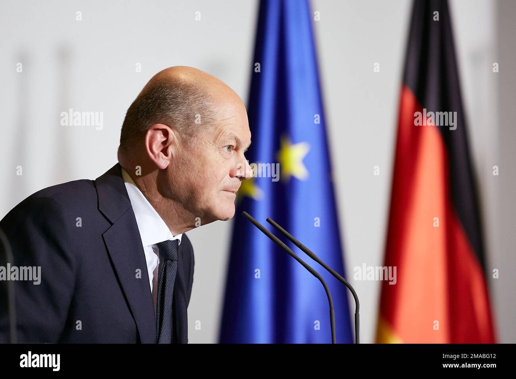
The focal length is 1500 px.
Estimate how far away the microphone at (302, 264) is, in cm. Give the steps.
Edge pixels: (243, 211), (336, 343)
Actual size across the view: about 23.2 cm
Apparent size = sqrt((336 - 243)^2 + (343 - 211)^2) = 161 px
Distance = focal length * actual size / apparent size = 1500 * 23.2 / 161 = 216.1 cm
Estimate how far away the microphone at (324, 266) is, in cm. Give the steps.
Edge pixels: (268, 217), (359, 343)
Actual size across the view: about 22.5 cm
Apparent size = sqrt((359 - 268)^2 + (343 - 217)^2) = 155 px
Distance = focal length * actual size / apparent size = 1500 * 22.5 / 155 = 217.7 cm
